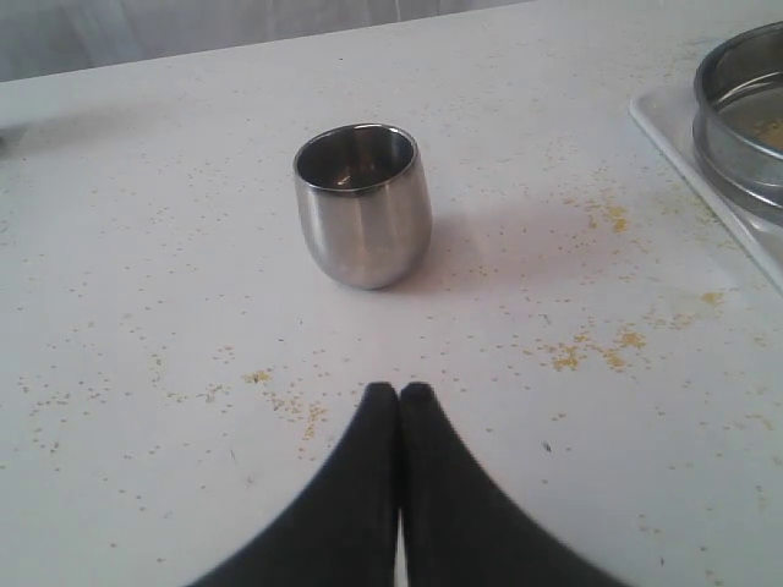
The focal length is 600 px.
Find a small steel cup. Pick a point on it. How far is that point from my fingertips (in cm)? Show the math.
Where the fingertips would meet: at (397, 427), depth ≈ 12.0 cm
Small steel cup: at (365, 214), depth ≈ 30.8 cm
Ahead = object depth - fingertip depth = 30.8 - 12.0 = 18.8 cm
Right of the fingertips ≈ -1.4 cm
Down from the fingertips ≈ -5.9 cm
Total distance = √(ahead² + right² + down²) = √(18.8² + (-1.4)² + (-5.9)²) = 19.8 cm
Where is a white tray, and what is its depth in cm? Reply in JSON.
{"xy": [664, 110], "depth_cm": 46.3}
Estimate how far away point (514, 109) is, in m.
0.49
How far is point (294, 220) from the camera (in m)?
0.41
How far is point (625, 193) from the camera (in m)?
0.39
